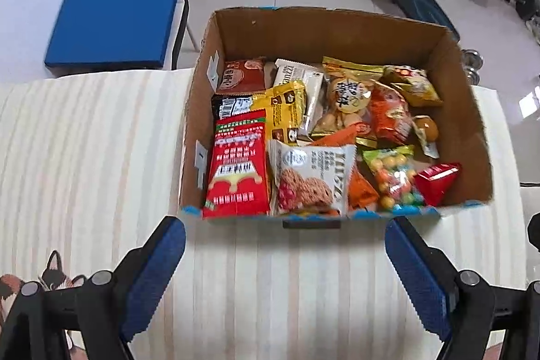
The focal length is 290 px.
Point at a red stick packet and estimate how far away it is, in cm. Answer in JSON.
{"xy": [239, 185], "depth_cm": 24.1}
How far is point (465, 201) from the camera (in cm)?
29.0
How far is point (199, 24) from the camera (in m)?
1.25
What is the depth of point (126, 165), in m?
0.34
